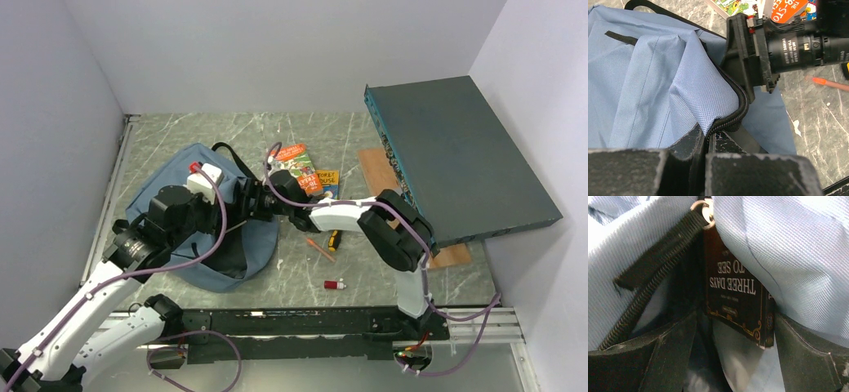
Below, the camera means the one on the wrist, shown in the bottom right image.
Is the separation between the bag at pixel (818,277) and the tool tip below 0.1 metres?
Yes
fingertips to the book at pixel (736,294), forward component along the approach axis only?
Counting only the direction the gripper points, the book at pixel (736,294) is ahead of the jaw tips by 0.2 inches.
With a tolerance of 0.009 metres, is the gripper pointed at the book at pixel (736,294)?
No
